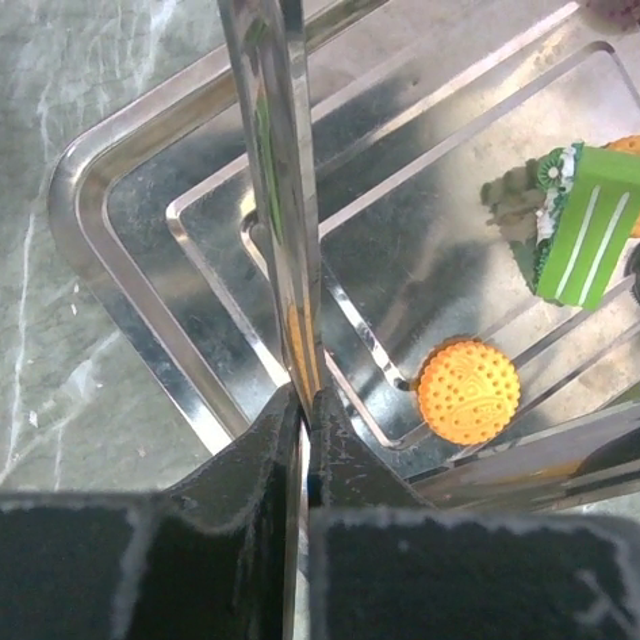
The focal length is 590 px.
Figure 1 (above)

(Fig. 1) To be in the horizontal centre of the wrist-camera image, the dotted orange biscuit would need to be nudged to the left.
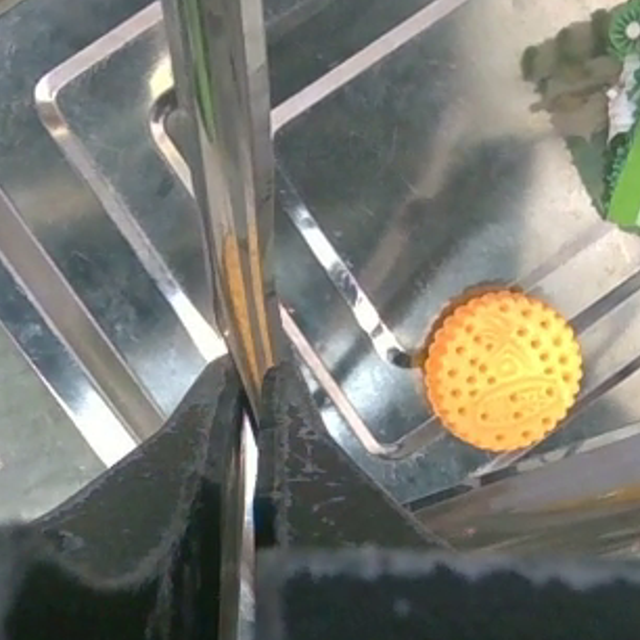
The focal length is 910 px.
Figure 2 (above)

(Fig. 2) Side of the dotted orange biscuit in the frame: right.
